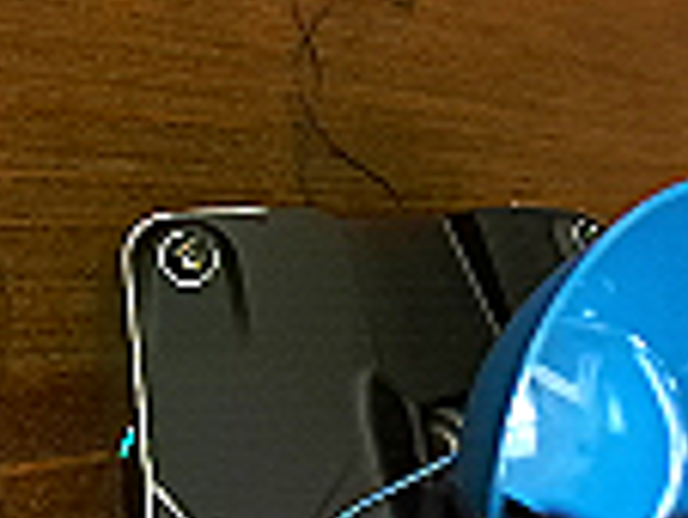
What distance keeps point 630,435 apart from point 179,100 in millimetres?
842

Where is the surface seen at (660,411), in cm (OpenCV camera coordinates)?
(11.3, 5.4, 19.1)

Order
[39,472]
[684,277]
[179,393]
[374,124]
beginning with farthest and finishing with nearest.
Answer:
[374,124], [39,472], [179,393], [684,277]

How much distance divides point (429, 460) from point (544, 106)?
32.60 inches

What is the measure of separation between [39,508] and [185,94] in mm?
612

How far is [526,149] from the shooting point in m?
1.056

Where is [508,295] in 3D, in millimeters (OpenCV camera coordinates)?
(201, 45, 664)

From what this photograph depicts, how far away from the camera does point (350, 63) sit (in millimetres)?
973

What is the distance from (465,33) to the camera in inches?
41.49

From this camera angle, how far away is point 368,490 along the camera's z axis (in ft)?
1.610

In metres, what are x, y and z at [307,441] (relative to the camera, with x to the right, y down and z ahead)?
(-0.032, 0.164, 0.495)

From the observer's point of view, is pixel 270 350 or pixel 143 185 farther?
pixel 143 185

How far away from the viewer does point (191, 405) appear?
48.4 centimetres

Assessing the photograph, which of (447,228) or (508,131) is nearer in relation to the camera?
(447,228)

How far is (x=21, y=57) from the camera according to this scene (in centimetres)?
84.0

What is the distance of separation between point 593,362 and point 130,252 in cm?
43.7

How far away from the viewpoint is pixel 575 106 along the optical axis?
1.111m

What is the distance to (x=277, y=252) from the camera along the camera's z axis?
576mm

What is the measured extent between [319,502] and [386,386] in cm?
11.9

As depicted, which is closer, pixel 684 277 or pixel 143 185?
pixel 684 277

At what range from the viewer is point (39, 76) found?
0.841m

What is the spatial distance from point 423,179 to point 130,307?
0.606 meters

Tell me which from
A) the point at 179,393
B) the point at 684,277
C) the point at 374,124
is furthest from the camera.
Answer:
the point at 374,124
